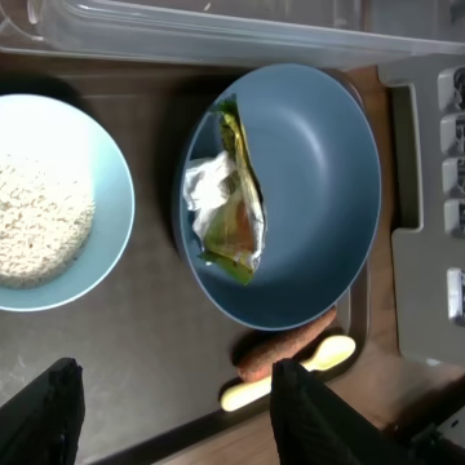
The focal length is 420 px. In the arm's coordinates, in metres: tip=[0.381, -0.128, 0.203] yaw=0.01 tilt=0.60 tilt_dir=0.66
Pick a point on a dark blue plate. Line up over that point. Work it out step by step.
Dark blue plate: at (315, 160)
Spot straight below the gripper: (27, 260)
Offset right in the image ≈ 0.251 m
Offset up in the image ≈ 0.069 m
Image right, in the arm's axes = (cos(yaw), sin(yaw)) = (cos(0.01), sin(0.01)) = (1.000, 0.010)
Image up, in the arm's axes = (-sin(yaw), cos(yaw)) = (-0.010, 1.000)
Move = offset right × image right + offset up × image up = 0.251 × (1.000, 0.010) + 0.069 × (-0.010, 1.000) = (0.250, 0.072) m
Goal = tip + move = (0.381, -0.128) + (0.250, 0.072) = (0.631, -0.056) m
Length of the move = √(0.250² + 0.072²) = 0.260 m
Lined up already (within 0.02 m)? 0.260 ≥ 0.02, so no
